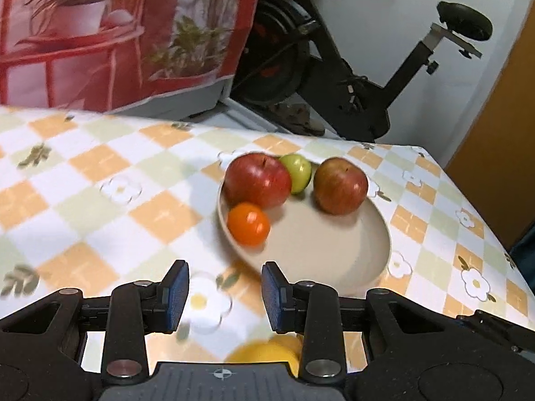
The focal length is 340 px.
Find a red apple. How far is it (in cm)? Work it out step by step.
Position in the image: (256, 178)
Edges: (225, 175), (291, 184)
Apparent size = sqrt((291 - 225)**2 + (184 - 175)**2) = 67 px
Real size ~ 6.7 cm
Distance from the camera = focal length * real size / apparent size = 340 * 6.7 / 67 = 34.0 cm
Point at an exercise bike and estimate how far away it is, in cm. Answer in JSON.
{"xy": [276, 68], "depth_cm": 131.2}
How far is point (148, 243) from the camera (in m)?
0.307
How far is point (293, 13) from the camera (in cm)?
115.2
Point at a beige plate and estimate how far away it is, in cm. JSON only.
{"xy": [344, 253], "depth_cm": 34.1}
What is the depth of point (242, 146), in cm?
46.2
